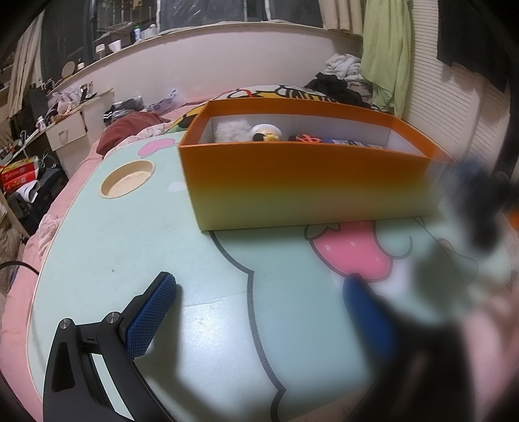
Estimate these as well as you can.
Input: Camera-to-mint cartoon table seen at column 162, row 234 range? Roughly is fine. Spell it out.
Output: One hundred forty-five millimetres.
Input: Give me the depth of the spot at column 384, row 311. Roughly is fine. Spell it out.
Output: Sixty-seven millimetres.
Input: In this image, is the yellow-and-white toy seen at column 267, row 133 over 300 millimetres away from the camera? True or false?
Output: False.
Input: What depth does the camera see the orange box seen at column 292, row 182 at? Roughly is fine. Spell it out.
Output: One hundred twenty millimetres.
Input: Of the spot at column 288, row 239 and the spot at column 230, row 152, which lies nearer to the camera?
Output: The spot at column 230, row 152.
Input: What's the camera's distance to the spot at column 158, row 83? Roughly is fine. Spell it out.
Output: One thousand thirty-seven millimetres.
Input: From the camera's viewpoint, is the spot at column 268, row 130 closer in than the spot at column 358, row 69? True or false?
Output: True.
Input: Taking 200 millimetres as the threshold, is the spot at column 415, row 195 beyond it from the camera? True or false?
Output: False.
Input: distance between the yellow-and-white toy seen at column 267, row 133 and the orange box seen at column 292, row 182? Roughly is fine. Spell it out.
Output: Ninety-one millimetres.
